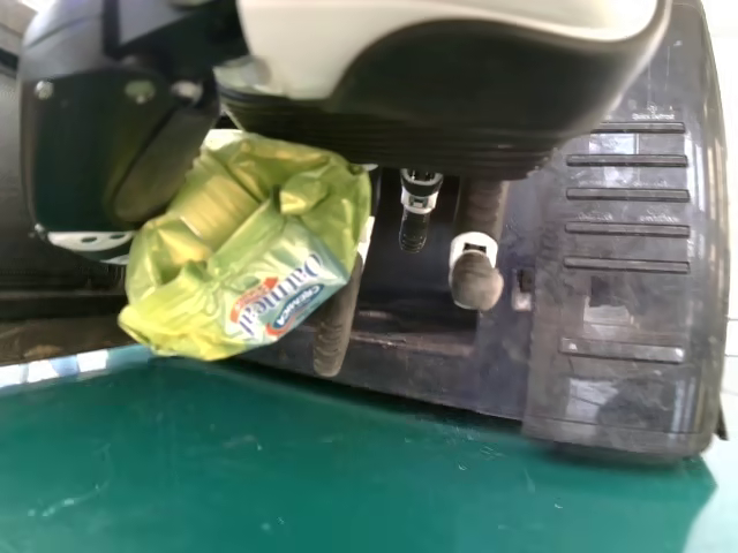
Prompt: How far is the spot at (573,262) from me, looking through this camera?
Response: 8.4 inches

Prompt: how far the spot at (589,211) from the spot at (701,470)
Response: 6.1 inches

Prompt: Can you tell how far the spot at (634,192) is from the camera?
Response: 8.0 inches

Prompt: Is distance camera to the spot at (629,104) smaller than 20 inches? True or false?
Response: true

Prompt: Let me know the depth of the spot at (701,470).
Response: 7.2 inches

